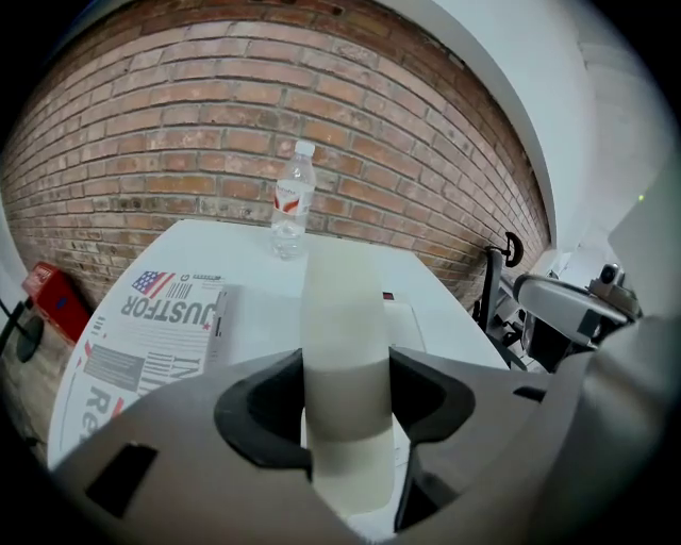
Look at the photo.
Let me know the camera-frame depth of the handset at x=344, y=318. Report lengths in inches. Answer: 3.8 inches.
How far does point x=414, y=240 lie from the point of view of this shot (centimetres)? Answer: 59.8 centimetres.
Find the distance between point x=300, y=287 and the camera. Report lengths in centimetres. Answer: 28.6 centimetres.
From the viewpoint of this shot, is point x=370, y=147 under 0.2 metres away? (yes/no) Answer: No.
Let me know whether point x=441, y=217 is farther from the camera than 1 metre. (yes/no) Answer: No.
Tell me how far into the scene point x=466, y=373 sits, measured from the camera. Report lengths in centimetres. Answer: 5.6 centimetres.
